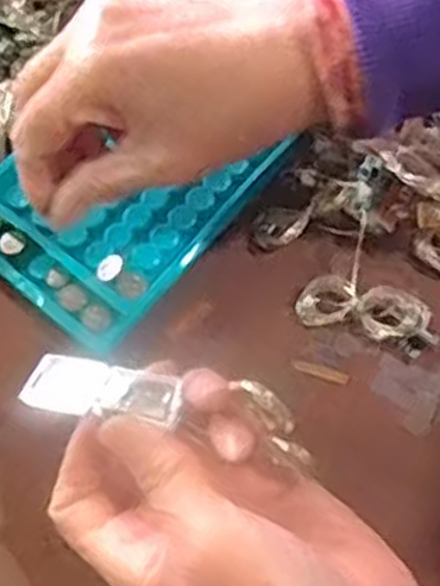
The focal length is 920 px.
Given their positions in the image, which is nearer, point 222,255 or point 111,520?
point 111,520

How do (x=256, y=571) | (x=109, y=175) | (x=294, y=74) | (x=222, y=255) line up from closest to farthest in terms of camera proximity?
(x=256, y=571)
(x=294, y=74)
(x=109, y=175)
(x=222, y=255)

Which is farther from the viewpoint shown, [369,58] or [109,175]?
[109,175]

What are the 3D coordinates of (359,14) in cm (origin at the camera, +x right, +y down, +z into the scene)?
(4.5, -8.9, 28.9)

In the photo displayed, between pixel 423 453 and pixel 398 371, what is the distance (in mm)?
34

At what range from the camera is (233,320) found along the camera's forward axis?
15.18 inches

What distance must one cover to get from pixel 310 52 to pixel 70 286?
15.1cm

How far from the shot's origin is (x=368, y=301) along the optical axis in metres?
0.379

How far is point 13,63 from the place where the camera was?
437 mm

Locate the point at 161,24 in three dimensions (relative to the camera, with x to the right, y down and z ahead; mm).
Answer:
(-20, -90, 304)

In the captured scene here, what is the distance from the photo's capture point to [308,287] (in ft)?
1.273

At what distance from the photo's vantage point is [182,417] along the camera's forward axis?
0.303 metres

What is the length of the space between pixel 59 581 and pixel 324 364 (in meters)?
0.130

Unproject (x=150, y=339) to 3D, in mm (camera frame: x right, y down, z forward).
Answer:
(-28, 18, 378)

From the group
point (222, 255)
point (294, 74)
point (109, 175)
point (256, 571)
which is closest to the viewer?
point (256, 571)

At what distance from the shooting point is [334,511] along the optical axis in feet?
1.006

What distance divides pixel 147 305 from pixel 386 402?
0.335ft

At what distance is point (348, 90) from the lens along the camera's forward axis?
0.297 metres

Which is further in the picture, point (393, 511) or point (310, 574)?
point (393, 511)

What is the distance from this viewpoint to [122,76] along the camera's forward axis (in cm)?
29.9

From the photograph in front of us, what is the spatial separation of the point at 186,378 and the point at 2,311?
12.2cm

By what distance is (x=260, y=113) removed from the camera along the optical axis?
30.6 centimetres

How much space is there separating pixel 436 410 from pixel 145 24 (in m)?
0.185
